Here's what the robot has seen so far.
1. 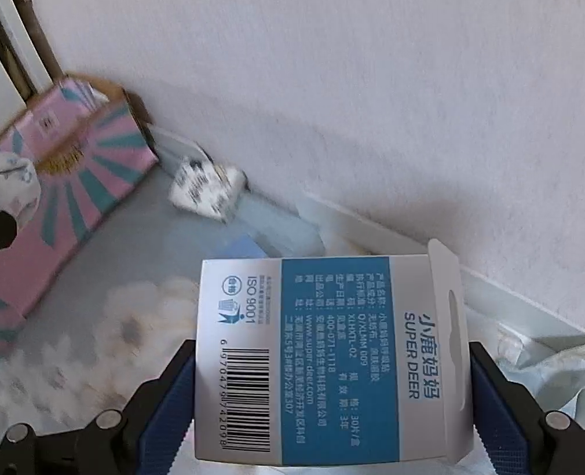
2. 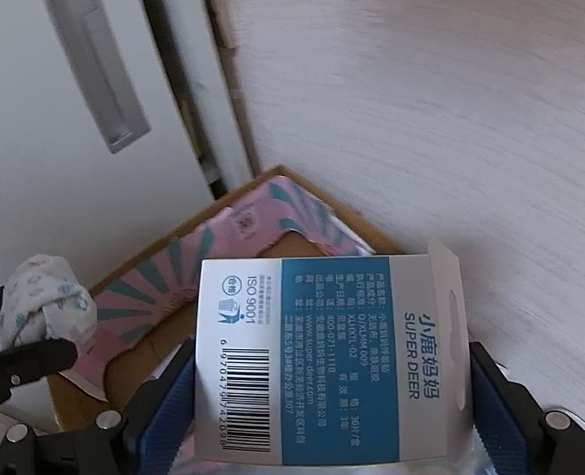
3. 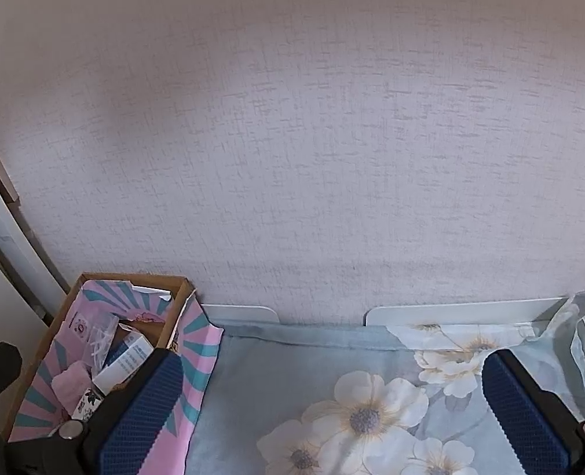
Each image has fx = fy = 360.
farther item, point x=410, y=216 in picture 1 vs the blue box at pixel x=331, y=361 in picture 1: Point x=410, y=216 in picture 1.
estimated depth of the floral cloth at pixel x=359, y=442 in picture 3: 32 centimeters.
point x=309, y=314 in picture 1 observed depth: 9 centimeters.
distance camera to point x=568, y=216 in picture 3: 26 centimeters.
